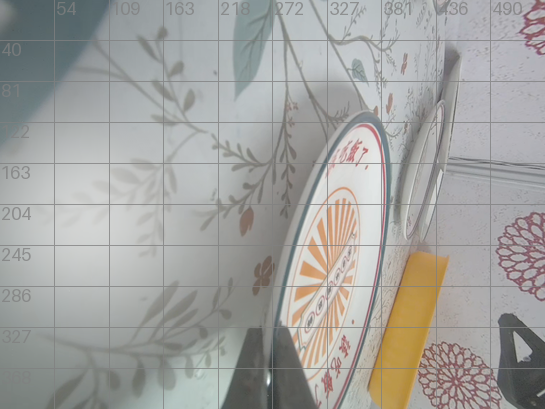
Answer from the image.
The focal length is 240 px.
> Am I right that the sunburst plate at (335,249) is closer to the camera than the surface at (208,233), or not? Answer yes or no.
No
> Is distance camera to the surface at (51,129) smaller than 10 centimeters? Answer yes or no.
Yes
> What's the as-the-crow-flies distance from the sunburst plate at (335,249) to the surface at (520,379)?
27.8 centimeters
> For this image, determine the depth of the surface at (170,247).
7.2 centimeters
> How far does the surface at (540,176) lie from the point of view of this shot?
62.7 centimeters
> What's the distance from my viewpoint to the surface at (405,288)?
54.7 centimeters
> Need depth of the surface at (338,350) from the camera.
19.1 centimeters
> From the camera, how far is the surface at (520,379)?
25.9 centimeters
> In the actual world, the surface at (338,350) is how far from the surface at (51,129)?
21.2 centimeters
